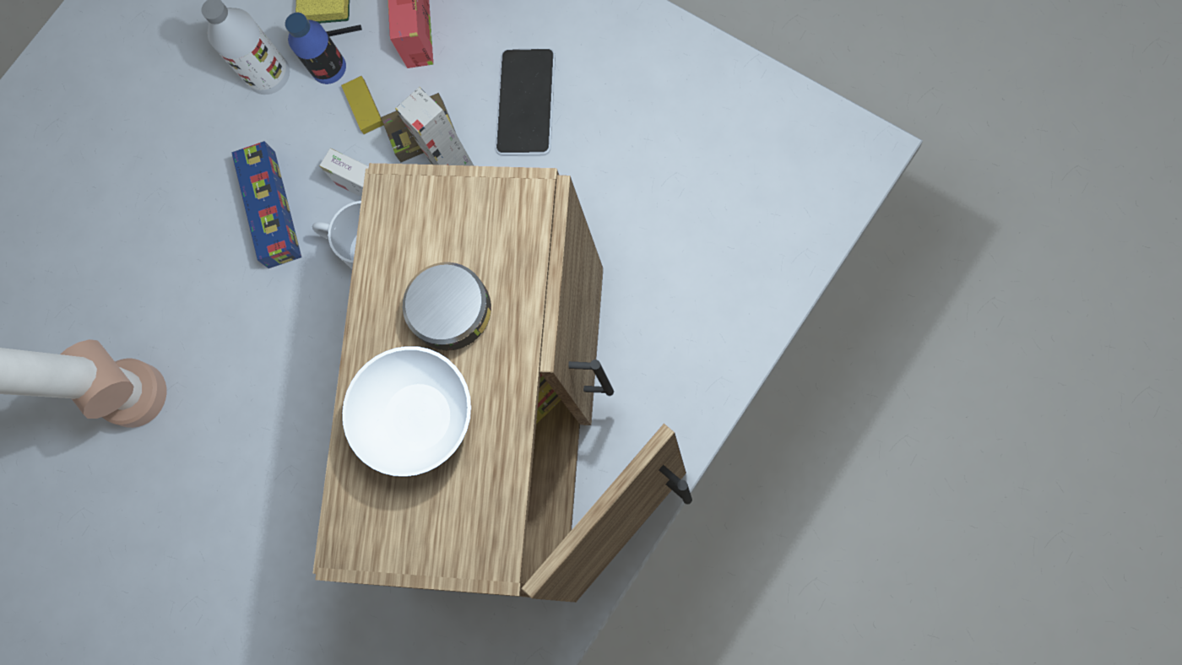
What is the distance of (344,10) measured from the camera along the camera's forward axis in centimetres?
161.2

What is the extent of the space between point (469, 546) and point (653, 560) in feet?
3.622

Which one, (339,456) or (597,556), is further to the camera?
(597,556)

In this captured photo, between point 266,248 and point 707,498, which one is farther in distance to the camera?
point 707,498

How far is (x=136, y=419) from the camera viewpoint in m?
1.490

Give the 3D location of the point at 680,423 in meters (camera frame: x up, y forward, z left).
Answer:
(-0.115, 1.438, -0.114)

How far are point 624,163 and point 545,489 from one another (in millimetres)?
451

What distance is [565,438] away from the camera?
143.8 centimetres

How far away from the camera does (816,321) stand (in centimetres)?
222.7

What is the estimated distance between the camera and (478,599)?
141.4cm

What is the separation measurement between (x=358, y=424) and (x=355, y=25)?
29.20 inches

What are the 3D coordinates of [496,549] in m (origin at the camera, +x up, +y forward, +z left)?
(-0.210, 1.095, 0.092)

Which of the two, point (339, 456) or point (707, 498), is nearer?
point (339, 456)

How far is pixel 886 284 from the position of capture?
2.229 metres

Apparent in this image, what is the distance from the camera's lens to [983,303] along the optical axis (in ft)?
7.211

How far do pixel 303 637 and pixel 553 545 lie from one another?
0.338m

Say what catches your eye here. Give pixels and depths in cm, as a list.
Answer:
- phone (525, 102): 156.2 cm
- bottle (315, 49): 152.6 cm

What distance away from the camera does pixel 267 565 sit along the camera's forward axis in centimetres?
145.6
